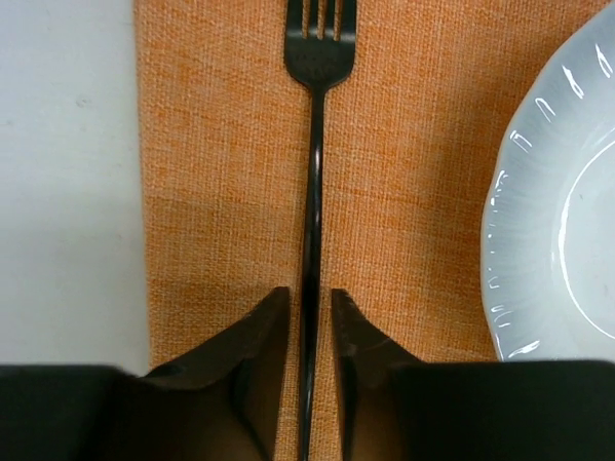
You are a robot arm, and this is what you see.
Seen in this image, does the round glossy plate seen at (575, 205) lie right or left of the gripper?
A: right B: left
A
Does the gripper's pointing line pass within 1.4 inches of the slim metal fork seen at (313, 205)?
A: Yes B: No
A
